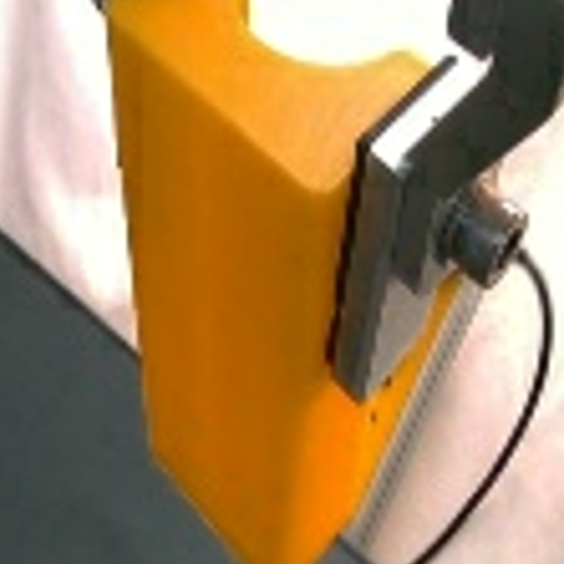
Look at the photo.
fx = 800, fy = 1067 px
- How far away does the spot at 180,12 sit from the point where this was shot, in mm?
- I'd say 129 millimetres.
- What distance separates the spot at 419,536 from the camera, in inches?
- Approximately 20.6 inches.
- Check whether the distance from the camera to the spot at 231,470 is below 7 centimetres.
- No
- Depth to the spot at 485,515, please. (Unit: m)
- The spot at 485,515 sits about 0.504 metres away.
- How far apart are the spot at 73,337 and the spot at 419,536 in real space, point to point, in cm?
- About 25.1 centimetres.
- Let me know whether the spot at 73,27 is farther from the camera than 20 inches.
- Yes
